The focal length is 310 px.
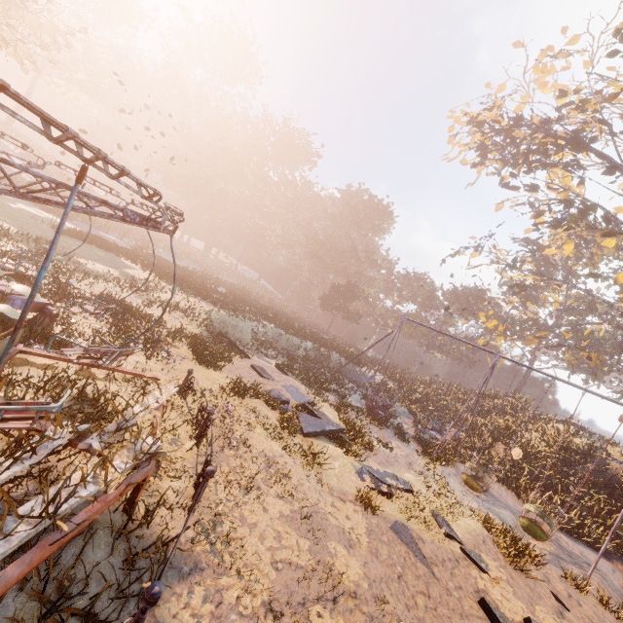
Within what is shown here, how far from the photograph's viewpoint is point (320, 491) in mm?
7461

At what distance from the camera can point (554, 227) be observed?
21.6m

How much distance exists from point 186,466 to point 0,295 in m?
5.97

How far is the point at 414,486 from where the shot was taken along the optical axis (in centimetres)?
1036

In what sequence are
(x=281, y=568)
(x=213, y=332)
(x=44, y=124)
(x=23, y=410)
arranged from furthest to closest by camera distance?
(x=213, y=332), (x=281, y=568), (x=23, y=410), (x=44, y=124)

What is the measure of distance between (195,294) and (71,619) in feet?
64.7

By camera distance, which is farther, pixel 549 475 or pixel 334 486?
pixel 549 475

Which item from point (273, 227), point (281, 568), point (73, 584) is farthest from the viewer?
point (273, 227)

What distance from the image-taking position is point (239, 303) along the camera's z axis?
27.0 meters

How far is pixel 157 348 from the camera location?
33.6ft

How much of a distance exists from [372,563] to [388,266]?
5709cm

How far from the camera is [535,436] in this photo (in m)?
19.8

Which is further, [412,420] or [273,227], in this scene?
[273,227]

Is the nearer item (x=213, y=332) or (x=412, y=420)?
(x=213, y=332)

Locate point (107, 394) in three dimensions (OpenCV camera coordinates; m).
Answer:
(-4.38, 1.79, 6.69)

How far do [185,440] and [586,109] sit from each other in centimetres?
2617

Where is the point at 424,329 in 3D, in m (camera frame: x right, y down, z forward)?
(19.35, 3.07, 53.16)

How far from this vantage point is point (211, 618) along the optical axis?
354cm

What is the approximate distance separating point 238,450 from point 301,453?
249cm

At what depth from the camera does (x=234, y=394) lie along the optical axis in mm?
9734

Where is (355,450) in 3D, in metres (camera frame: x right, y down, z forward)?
(1.54, 4.81, 10.80)

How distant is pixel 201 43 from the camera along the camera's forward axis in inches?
2096

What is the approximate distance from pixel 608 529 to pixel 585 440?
20.8ft
